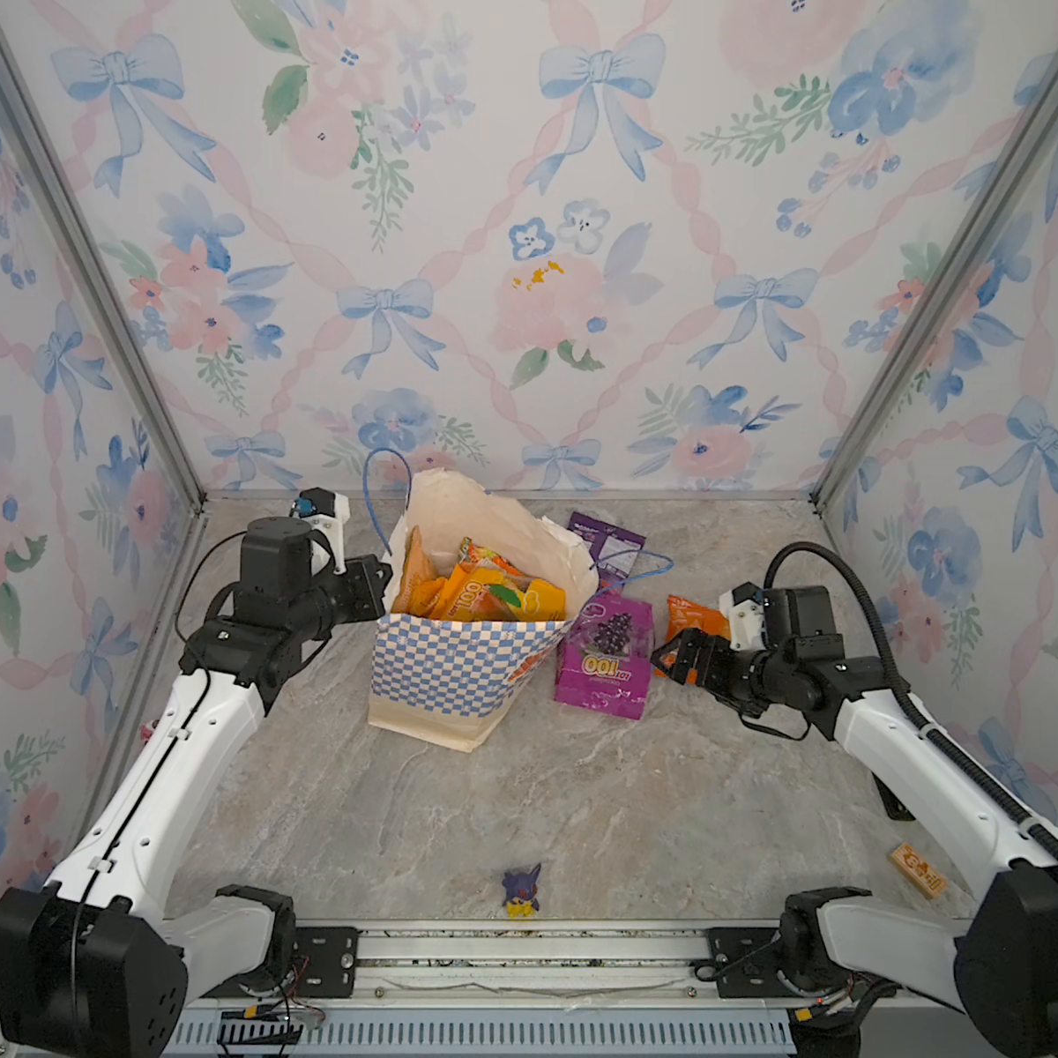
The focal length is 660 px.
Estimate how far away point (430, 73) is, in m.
0.771
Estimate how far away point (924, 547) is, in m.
1.003
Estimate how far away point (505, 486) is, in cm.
126.1
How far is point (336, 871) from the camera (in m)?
0.822
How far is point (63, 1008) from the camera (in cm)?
40.8
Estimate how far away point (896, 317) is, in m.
0.992
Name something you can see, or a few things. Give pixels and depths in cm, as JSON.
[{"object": "purple toy figure", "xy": [520, 889], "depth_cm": 75.8}]
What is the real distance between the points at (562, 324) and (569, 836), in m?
0.735
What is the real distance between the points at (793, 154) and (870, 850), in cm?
88.6
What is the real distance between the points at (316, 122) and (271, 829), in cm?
88.7
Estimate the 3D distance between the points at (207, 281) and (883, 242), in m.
0.951
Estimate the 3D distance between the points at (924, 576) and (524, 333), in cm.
71.6
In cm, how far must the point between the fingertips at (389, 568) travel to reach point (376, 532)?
4.6
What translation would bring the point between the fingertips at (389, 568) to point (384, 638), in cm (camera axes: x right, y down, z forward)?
-0.1, 8.1, -3.1
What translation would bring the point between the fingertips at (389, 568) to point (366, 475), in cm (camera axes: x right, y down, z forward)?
-2.1, -10.5, -4.3
